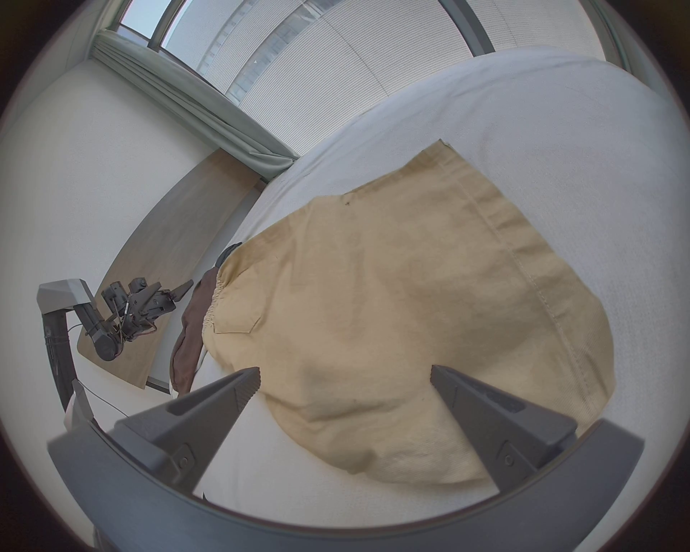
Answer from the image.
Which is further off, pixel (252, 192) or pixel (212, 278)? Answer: pixel (252, 192)
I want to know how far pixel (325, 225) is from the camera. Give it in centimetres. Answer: 20.4 cm
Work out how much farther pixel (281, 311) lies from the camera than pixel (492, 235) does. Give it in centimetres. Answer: 6.4 cm
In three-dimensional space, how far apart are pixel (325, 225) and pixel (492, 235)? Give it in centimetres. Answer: 16.0 cm
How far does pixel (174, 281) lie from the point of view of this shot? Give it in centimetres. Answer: 73.1 cm
